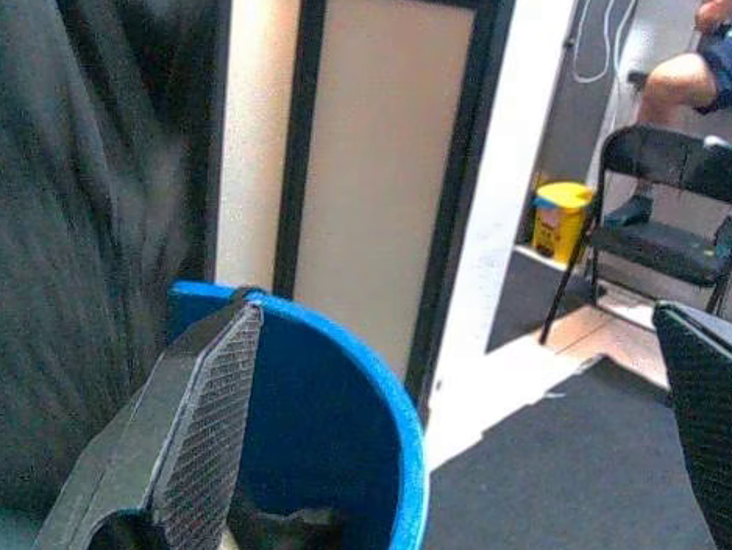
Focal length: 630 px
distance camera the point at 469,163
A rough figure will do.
~108 cm.
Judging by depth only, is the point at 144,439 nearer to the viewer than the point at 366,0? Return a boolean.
True
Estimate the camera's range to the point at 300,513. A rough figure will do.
~40 cm.
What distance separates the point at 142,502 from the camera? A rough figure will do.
~7 cm.
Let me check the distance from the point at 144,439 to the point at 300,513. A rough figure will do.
~35 cm.
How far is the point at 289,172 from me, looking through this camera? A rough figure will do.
~97 cm.
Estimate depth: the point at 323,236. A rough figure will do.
~103 cm.
